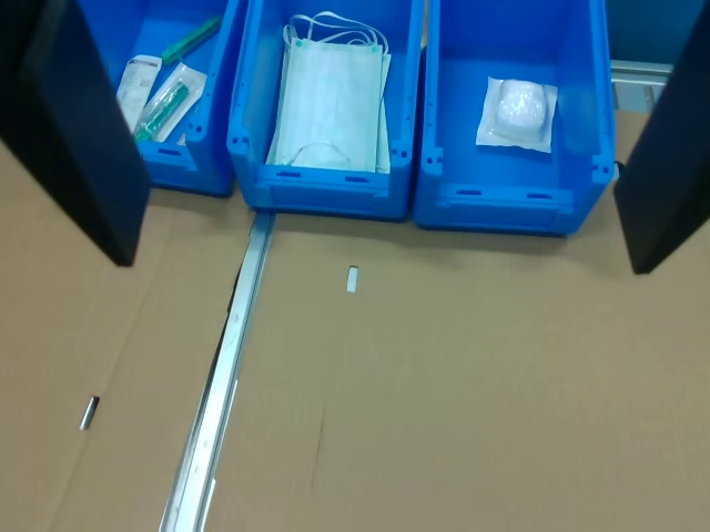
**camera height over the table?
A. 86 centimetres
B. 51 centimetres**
B

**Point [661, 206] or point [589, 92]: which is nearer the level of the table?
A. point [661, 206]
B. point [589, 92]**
B

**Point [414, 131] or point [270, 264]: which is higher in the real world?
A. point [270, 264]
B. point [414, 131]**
B

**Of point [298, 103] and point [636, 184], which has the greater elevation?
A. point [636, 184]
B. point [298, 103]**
A

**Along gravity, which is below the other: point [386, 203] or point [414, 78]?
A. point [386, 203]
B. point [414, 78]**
A

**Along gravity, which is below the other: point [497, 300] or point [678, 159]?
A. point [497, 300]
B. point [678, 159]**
A

